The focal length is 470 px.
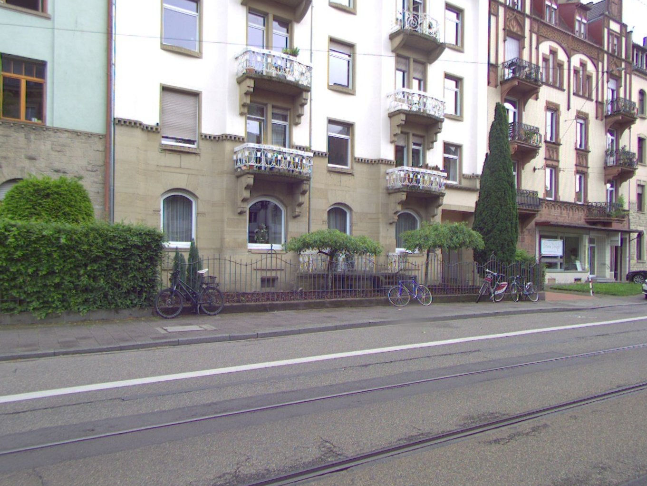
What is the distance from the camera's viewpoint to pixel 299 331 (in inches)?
370

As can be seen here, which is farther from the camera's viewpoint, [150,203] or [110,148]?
[150,203]

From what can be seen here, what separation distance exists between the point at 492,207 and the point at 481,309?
622 centimetres

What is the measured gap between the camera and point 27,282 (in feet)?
29.5

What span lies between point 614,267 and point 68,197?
37.9m

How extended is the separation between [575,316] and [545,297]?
19.8 feet

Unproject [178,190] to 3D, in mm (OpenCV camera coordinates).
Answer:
(-5442, -1874, 17140)

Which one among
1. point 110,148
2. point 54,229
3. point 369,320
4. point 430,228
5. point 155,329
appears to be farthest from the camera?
point 430,228

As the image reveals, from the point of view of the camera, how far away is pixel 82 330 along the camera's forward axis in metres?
8.34

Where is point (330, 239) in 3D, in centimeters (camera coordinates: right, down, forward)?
(19, -10, 1534)

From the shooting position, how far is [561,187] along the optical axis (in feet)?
104

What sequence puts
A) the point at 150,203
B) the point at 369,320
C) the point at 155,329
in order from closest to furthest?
the point at 155,329 < the point at 369,320 < the point at 150,203

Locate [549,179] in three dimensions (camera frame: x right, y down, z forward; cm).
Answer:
(1433, -385, 3128)

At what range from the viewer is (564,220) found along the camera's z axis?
2992 centimetres

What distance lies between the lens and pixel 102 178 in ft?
49.8

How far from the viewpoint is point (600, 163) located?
34.4 metres

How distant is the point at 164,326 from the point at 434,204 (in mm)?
17291

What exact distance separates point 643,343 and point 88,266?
1086 centimetres

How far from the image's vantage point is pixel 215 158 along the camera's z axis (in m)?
17.6

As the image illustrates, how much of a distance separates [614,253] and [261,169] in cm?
3069

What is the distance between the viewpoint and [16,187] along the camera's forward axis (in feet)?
32.9

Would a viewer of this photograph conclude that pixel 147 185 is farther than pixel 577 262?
No

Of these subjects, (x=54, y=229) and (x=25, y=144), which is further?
(x=25, y=144)
